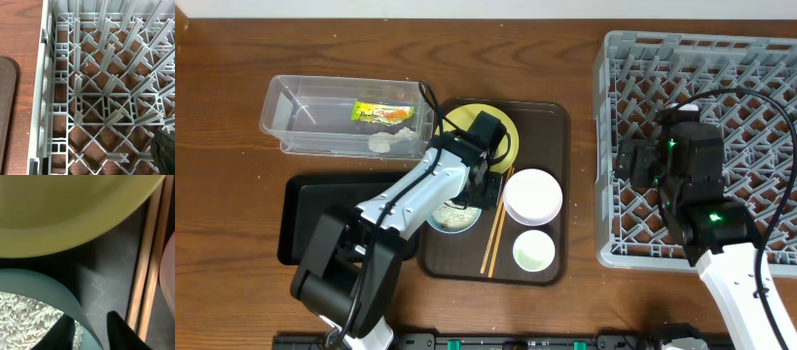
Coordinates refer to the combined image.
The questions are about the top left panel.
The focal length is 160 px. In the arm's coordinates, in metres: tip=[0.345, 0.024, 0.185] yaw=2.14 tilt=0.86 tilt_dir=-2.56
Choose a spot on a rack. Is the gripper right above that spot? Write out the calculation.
Rack: at (121, 97)
Going straight down, the gripper lands at: (73, 153)
Gap right in the picture ~ 0.091 m
Gap up in the picture ~ 0.097 m
Picture right, in the arm's axes = (cos(yaw), sin(yaw)) = (cos(2.14), sin(2.14)) = (-0.539, 0.842)
Picture up, in the arm's axes = (-sin(yaw), cos(yaw)) = (-0.842, -0.539)
Move = gap right * picture right + gap up * picture up = 0.091 * (-0.539, 0.842) + 0.097 * (-0.842, -0.539) = (-0.131, 0.024) m
New position = tip + move = (0.345, 0.024) + (-0.131, 0.024) = (0.214, 0.048) m
Distance to move = sqrt((-0.131)**2 + 0.024**2) = 0.133 m
Lined up (within 0.02 m)? 0.133 >= 0.02, so no
